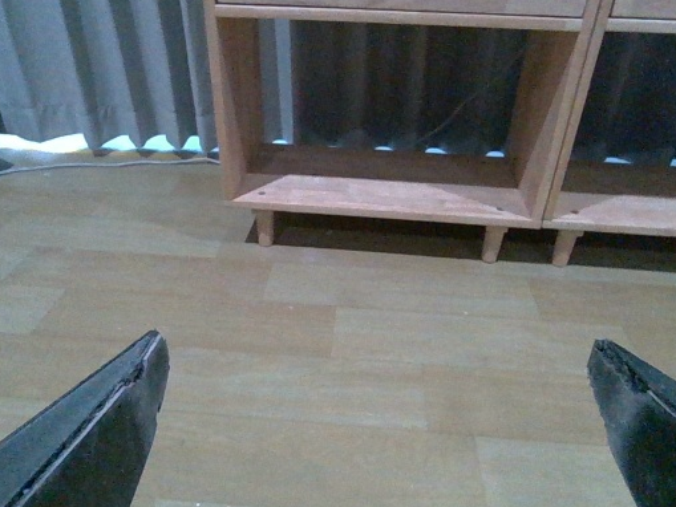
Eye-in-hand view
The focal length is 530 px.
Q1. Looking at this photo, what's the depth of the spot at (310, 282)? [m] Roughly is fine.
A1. About 1.00 m from the camera.

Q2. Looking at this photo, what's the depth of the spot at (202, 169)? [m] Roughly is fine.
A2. About 1.40 m from the camera.

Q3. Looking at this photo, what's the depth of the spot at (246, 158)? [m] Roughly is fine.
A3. About 1.10 m from the camera.

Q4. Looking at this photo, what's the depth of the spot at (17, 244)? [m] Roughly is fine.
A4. About 1.10 m from the camera.

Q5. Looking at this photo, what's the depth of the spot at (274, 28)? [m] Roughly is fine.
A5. About 1.14 m from the camera.

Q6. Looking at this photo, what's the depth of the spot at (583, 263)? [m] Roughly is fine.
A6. About 1.07 m from the camera.

